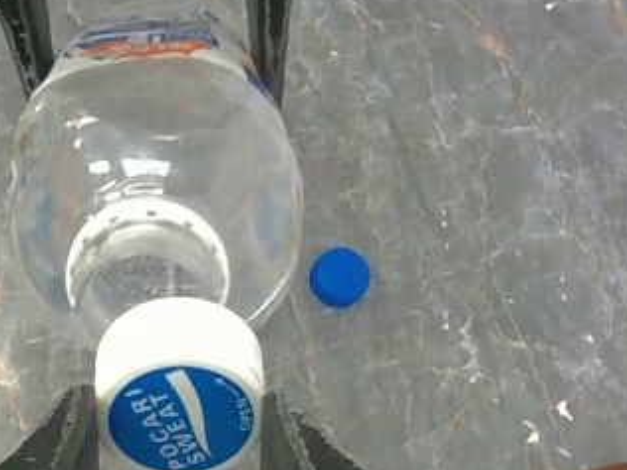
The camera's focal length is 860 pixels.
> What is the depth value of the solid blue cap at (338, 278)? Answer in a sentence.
The distance from the camera to the solid blue cap at (338, 278) is 44.9 centimeters.
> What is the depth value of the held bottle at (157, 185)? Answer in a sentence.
The distance from the camera to the held bottle at (157, 185) is 16.5 centimeters.
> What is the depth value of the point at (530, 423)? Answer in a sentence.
The distance from the camera to the point at (530, 423) is 45.9 centimeters.
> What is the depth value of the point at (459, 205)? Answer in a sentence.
The distance from the camera to the point at (459, 205) is 50.3 centimeters.
